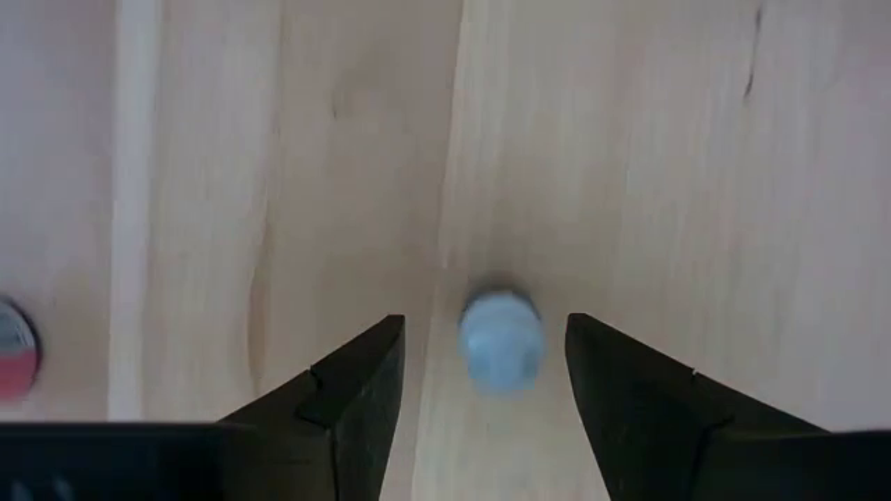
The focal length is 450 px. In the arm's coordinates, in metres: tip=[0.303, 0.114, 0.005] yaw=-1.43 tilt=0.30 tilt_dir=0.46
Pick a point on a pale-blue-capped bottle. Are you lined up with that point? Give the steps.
Pale-blue-capped bottle: at (499, 338)
Going straight down, the gripper lands at: (491, 334)
Offset right in the picture ≈ 0.001 m
Offset up in the picture ≈ 0.003 m
Picture right, in the arm's axes = (cos(yaw), sin(yaw)) = (cos(-1.43), sin(-1.43)) = (0.140, -0.990)
Picture up, in the arm's axes = (-sin(yaw), cos(yaw)) = (0.990, 0.140)
Move = offset right * picture right + offset up * picture up = 0.001 * (0.140, -0.990) + 0.003 * (0.990, 0.140) = (0.003, -0.001) m
Goal = tip + move = (0.303, 0.114) + (0.003, -0.001) = (0.306, 0.113) m
Length of the move = sqrt(0.003^2 + (-0.001)^2) = 0.003 m
Lined up (within 0.02 m)? 0.003 < 0.02, so yes
